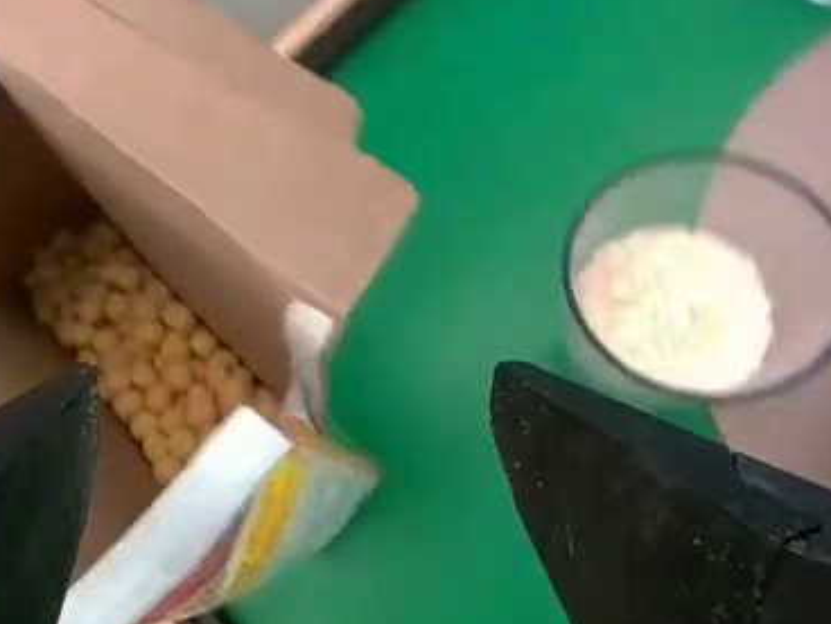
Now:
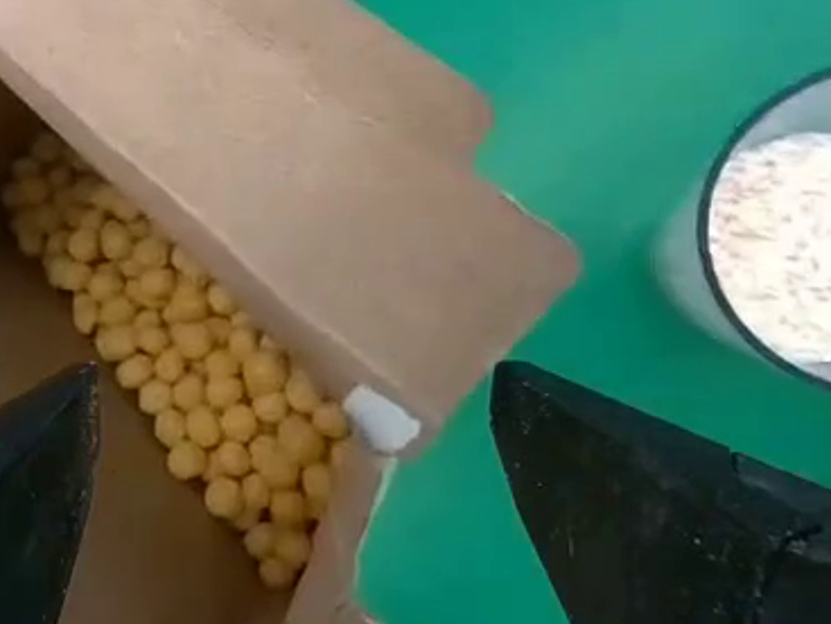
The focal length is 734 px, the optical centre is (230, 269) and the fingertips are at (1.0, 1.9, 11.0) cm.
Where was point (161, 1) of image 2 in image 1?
[177, 75]
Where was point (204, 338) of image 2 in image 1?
[186, 374]
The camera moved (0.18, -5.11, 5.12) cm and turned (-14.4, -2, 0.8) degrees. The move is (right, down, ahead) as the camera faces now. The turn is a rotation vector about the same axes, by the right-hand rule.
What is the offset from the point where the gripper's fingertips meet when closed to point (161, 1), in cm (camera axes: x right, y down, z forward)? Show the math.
Match in image 1: (177, 75)
Lens distortion: small
Corrected for the turn = (177, 75) rotated by (14.4, 2, -0.8) degrees = (194, -140)
Shift in y = -140 - 1 = -141 px
Pixels from centre = -140 - 269 = -409 px
Depth = (focal length * move down - pixels from centre * move ahead) / shift = (734 * (-5.11) - (-409) * 5.12) / (-141) = (-3750.74 - (-2094.08)) / (-141) = -1656.66 / (-141) = 11.7 cm
Right of the camera = (x - centre x) * depth / focal length = (161 - 230) * 11.7 / 734 = -1.1 cm
Down from the camera = (y - centre y) * depth / focal length = (1 - 269) * 11.7 / 734 = -4.3 cm
Offset = (right, down, depth) - fingertips = (-1.1, -4.3, 11.7) - (1.0, 1.9, 11.0) = (-2.1, -6.2, 0.7) cm
Between the fingers? no
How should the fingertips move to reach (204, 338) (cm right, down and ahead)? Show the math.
Match in image 1: (186, 374)
Lens distortion: small
Corrected for the turn = (186, 374) rotated by (14.4, 2, -0.8) degrees = (212, 189)
Shift in y = 189 - 338 = -149 px
Pixels from centre = 189 - 269 = -80 px
Depth = (focal length * move down - pixels from centre * move ahead) / shift = (734 * (-5.11) - (-80) * 5.12) / (-149) = (-3750.74 - (-409.6)) / (-149) = -3341.14 / (-149) = 22.4 cm
Right of the camera = (x - centre x) * depth / focal length = (204 - 230) * 22.4 / 734 = -0.8 cm
Down from the camera = (y - centre y) * depth / focal length = (338 - 269) * 22.4 / 734 = 2.1 cm
Offset = (right, down, depth) - fingertips = (-0.8, 2.1, 22.4) - (1.0, 1.9, 11.0) = (-1.8, 0.2, 11.4) cm
Between the fingers? no
